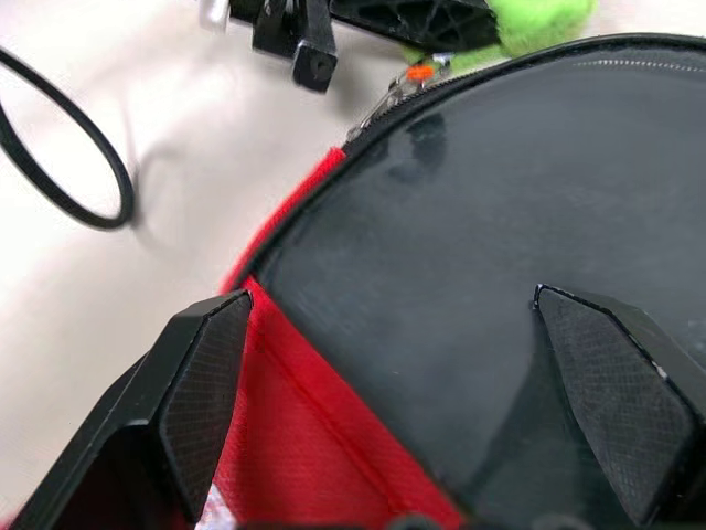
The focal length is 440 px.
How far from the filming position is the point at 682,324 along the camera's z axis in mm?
101

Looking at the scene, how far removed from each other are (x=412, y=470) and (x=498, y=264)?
0.175 ft

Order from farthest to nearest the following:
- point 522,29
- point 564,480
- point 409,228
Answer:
point 522,29 → point 409,228 → point 564,480

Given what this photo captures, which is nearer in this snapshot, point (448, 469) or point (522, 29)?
point (448, 469)

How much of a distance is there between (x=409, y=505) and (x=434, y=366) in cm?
2.9

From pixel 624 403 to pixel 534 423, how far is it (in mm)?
25

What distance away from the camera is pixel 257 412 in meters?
0.095

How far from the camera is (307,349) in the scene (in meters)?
0.101

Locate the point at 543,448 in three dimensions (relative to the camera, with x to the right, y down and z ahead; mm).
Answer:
(42, 39, 92)

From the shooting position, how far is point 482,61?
0.561 ft

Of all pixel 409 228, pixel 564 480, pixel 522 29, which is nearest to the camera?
pixel 564 480

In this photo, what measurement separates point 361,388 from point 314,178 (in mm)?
66

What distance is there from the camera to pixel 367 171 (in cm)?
13.1

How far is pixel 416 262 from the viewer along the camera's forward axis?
11.3 centimetres

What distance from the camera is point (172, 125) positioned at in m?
0.195

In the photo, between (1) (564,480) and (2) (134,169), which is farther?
(2) (134,169)

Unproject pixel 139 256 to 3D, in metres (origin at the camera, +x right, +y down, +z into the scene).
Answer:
(-0.075, -0.003, 0.158)

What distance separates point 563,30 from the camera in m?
0.167

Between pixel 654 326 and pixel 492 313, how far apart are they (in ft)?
0.116

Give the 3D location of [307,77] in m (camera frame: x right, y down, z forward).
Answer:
(-0.013, -0.063, 0.147)

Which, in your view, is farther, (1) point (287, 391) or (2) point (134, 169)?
(2) point (134, 169)

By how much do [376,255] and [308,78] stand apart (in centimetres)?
7.2

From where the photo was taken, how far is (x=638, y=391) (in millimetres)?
68
